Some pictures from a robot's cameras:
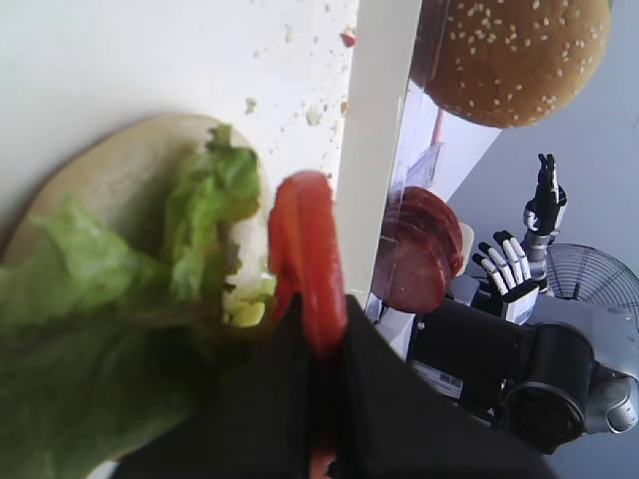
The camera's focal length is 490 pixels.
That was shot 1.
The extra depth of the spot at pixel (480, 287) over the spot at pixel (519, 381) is 0.706 m.
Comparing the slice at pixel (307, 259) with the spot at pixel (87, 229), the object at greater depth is the slice at pixel (307, 259).
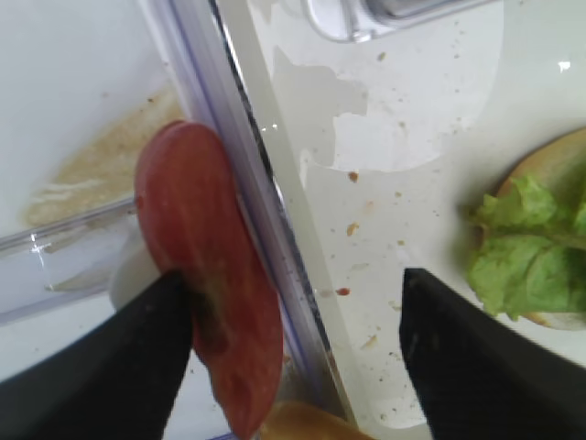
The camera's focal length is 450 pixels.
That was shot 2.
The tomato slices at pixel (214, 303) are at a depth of 0.121 m.
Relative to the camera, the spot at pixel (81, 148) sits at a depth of 0.161 m.
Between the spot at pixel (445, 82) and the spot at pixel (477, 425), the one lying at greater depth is the spot at pixel (445, 82).
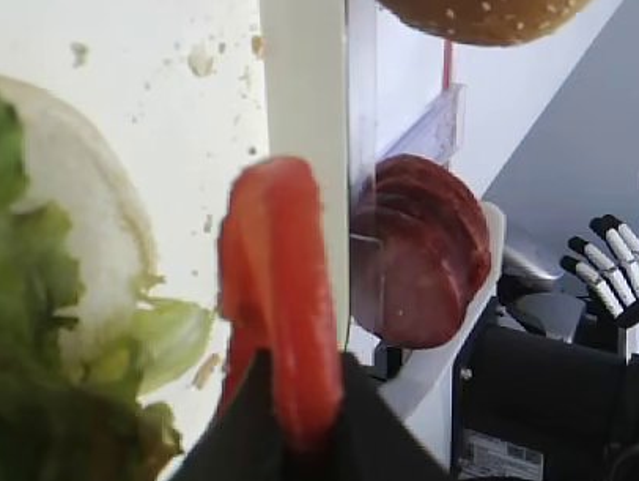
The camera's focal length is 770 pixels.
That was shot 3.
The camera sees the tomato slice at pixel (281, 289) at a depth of 0.096 m.
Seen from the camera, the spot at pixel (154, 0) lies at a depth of 0.181 m.
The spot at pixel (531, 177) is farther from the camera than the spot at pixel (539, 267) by 0.737 m.
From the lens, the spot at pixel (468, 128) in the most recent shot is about 0.467 m away.
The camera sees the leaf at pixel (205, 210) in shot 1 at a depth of 0.090 m.
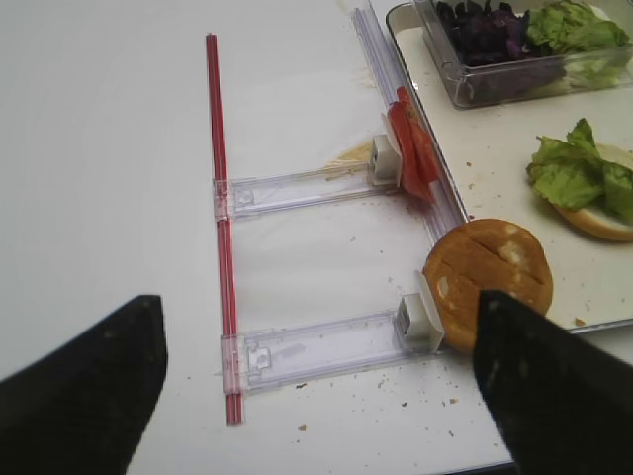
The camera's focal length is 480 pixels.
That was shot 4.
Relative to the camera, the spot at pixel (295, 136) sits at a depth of 0.446 m.
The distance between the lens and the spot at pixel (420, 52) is 0.499 m.
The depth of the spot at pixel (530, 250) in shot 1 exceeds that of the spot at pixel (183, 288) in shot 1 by 1.057 m.
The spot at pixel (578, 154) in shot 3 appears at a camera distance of 1.851 m.
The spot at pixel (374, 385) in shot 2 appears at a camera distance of 0.224 m.
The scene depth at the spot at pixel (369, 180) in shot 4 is 0.412 m.
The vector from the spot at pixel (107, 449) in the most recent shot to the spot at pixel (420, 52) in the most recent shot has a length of 0.480 m.
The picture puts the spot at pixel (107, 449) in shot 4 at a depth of 0.091 m.
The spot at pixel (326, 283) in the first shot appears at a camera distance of 0.095 m.
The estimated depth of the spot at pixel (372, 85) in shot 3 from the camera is 0.242 m.
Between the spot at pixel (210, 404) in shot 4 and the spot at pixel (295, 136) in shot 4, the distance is 0.240 m.
